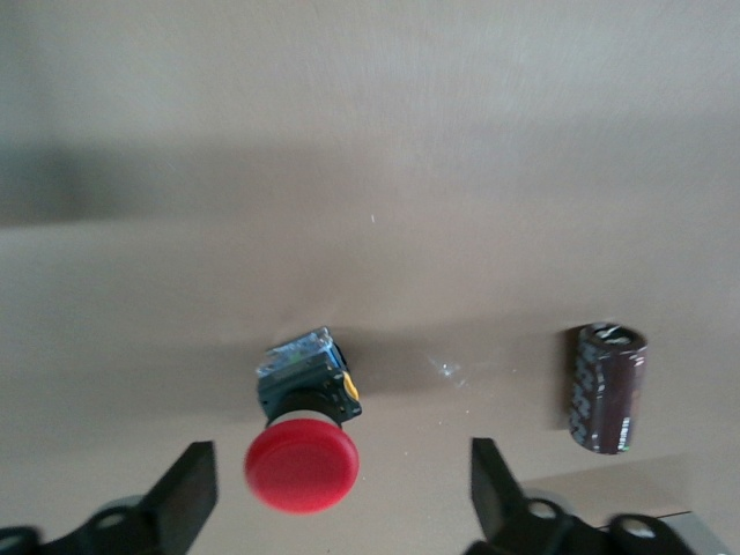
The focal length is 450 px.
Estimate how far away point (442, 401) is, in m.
0.237
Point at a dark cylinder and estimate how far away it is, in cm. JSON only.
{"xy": [604, 387], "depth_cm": 21.5}
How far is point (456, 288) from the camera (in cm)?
21.6
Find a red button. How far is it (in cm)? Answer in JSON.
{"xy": [301, 466], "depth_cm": 14.7}
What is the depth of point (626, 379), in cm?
21.0
